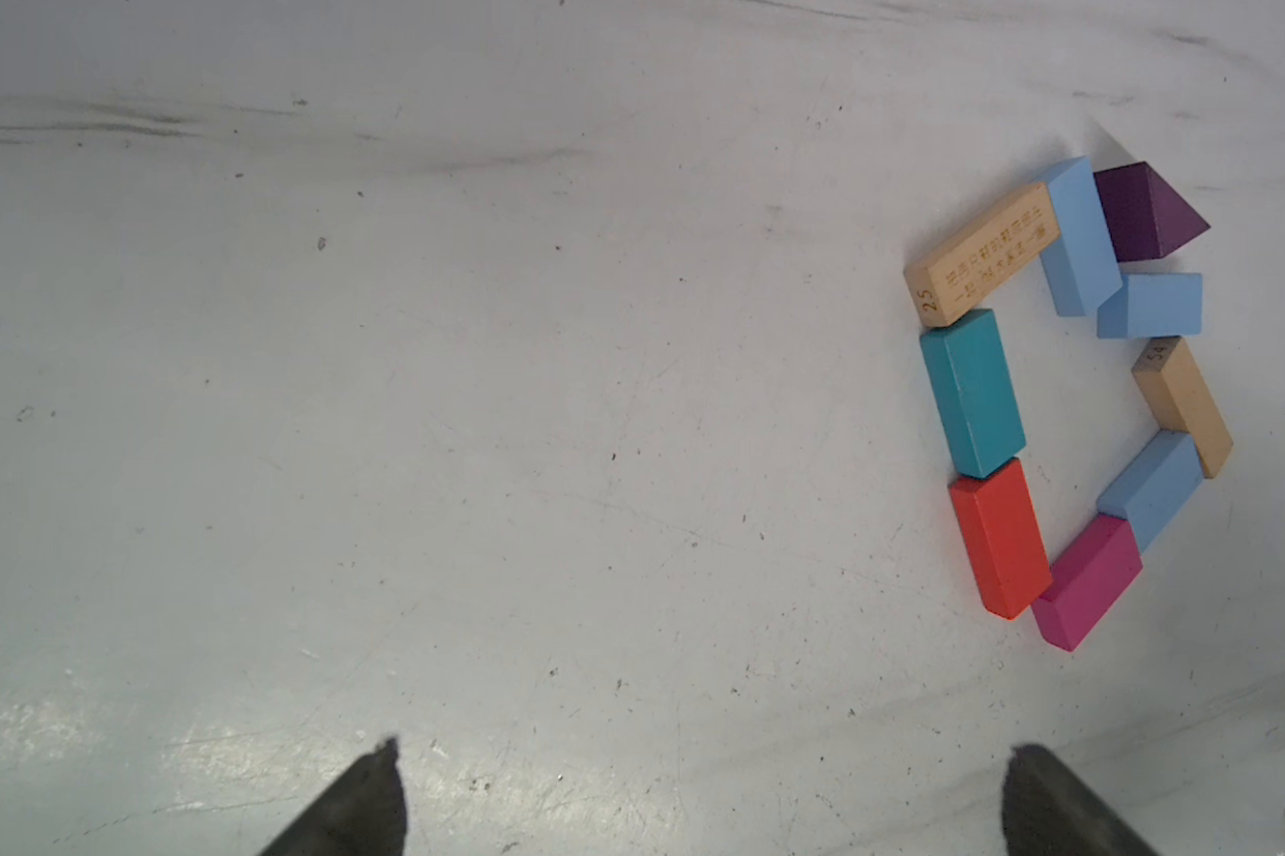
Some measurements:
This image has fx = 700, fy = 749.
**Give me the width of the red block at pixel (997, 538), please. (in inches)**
Roughly 1.3 in

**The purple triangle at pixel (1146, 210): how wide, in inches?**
Roughly 1.3 in

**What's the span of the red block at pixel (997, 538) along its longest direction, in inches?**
Roughly 2.4 in

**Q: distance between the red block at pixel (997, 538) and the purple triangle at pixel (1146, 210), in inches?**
Roughly 6.0 in

